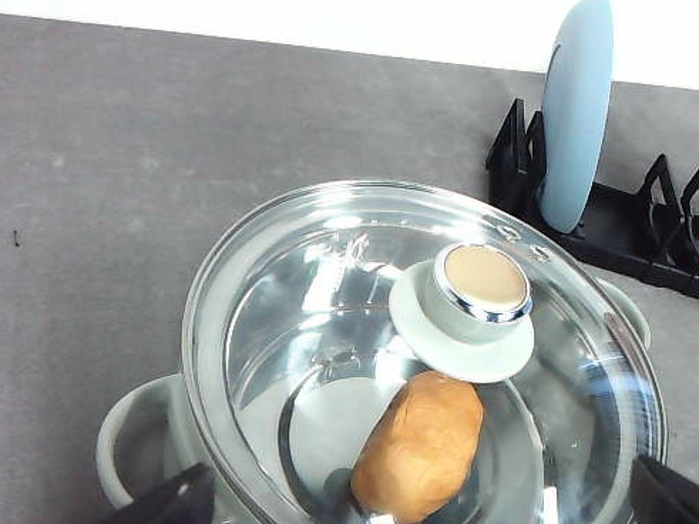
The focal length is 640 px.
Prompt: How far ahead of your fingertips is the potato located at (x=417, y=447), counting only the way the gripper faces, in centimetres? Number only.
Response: 17.8

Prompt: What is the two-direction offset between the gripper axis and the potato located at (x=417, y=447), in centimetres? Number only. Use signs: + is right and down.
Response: (-0.5, 10.2)

